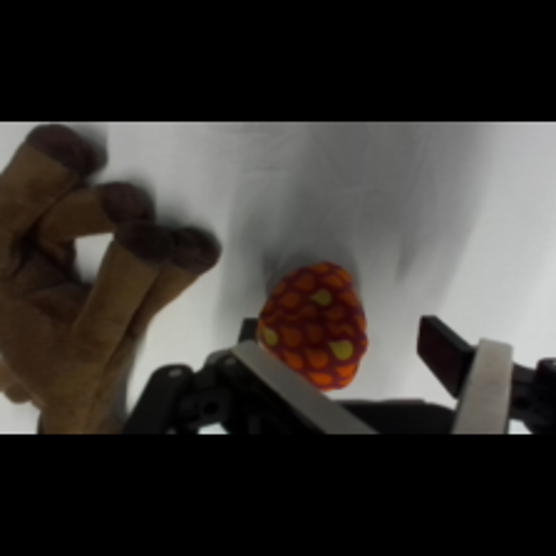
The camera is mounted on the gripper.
<question>Is the red ball at (313, 326) at less than 40 cm from the camera? (yes/no)</question>
<answer>Yes.</answer>
<question>Is point (90, 207) at less than 30 cm from the camera? (yes/no)</question>
<answer>Yes.</answer>
<question>Is point (497, 304) at less than 40 cm from the camera? (yes/no)</question>
<answer>Yes.</answer>
<question>Is point (378, 321) at less than 10 cm from the camera? (yes/no)</question>
<answer>No.</answer>
<question>Is point (492, 321) at less than 35 cm from the camera? (yes/no)</question>
<answer>Yes.</answer>
<question>Is point (472, 147) at less than 9 cm from the camera? (yes/no)</question>
<answer>No.</answer>
<question>Quick sanity check: point (251, 246) more than 30 cm out from the camera? (yes/no)</question>
<answer>No.</answer>
<question>does point (517, 140) exceed 8 cm in distance from the camera
(yes/no)</question>
<answer>Yes.</answer>
